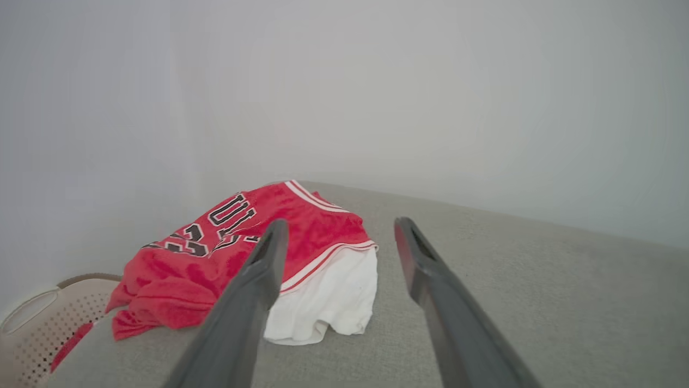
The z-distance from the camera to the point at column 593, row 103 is 19.9 inches.
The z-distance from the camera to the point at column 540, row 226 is 16.2 inches.
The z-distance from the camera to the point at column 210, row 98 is 25.2 inches.
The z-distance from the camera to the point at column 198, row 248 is 12.8 inches.
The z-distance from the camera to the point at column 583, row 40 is 18.2 inches.
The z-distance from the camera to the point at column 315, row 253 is 13.0 inches.
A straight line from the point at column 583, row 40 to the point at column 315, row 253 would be 24.4 inches long.
